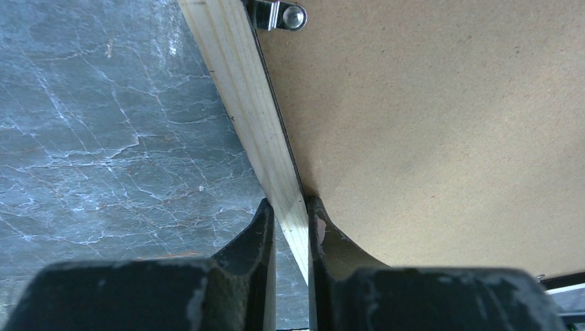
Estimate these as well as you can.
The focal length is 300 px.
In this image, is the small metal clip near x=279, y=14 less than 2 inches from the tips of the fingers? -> No.
